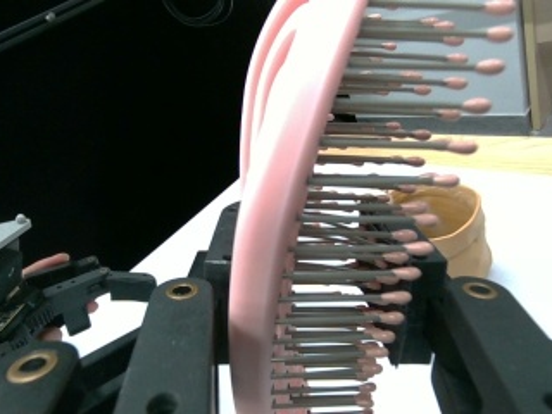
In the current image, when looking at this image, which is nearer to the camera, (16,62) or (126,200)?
(16,62)

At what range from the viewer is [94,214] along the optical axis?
1.23m

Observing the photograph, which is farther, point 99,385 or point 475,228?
point 475,228

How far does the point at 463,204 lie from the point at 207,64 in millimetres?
1361

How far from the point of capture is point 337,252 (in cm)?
7.1

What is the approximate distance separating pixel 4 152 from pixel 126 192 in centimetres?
37.8

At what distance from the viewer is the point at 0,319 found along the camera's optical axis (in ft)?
0.80

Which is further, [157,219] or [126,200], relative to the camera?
[157,219]

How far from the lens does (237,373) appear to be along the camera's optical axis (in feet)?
0.23

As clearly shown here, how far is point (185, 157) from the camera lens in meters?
1.48

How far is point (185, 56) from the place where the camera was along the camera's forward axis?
1.40 metres

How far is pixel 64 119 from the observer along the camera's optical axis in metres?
1.12

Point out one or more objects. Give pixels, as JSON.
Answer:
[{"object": "cup", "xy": [451, 226]}]

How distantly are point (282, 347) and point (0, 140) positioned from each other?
1.22 metres

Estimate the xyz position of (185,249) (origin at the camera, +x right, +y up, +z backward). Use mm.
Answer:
(-127, -59, -528)

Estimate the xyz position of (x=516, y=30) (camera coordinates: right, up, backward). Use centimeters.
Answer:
(76.8, 56.5, -118.5)

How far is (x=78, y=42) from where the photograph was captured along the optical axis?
112.3cm

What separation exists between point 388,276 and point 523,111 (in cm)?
156.0
